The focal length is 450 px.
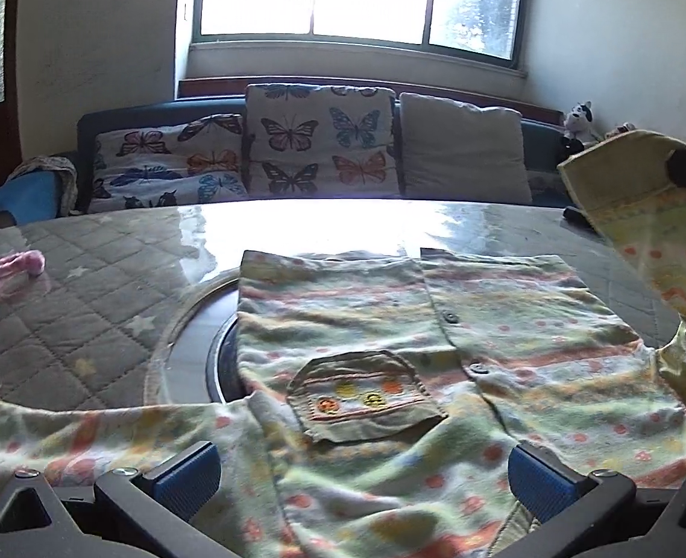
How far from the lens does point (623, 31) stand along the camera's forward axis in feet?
5.681

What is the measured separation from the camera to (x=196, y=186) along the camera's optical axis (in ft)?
5.096

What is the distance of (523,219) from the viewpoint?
614mm

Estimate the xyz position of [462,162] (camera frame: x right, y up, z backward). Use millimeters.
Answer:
(515, 520, -1870)

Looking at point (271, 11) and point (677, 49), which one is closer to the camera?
point (677, 49)

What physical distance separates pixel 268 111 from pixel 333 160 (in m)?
0.333

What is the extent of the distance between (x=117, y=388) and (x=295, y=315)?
0.477 feet

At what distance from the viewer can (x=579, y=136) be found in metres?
2.059

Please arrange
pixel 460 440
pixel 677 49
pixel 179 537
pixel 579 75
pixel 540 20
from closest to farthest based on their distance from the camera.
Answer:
1. pixel 179 537
2. pixel 460 440
3. pixel 677 49
4. pixel 579 75
5. pixel 540 20

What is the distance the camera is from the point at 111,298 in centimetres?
34.8

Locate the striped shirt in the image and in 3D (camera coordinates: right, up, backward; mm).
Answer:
(423,361), at (54, -55, -295)

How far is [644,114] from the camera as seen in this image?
171.3 centimetres

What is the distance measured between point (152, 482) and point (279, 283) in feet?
0.956

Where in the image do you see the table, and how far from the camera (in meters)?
(79,324), 0.311 meters

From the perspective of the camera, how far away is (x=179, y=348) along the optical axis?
29.9 centimetres

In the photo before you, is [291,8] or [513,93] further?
[513,93]

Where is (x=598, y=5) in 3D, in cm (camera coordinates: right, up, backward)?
(137.8, 160.2, -186.0)

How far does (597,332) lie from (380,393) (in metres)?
0.204

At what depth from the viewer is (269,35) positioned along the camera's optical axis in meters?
2.364
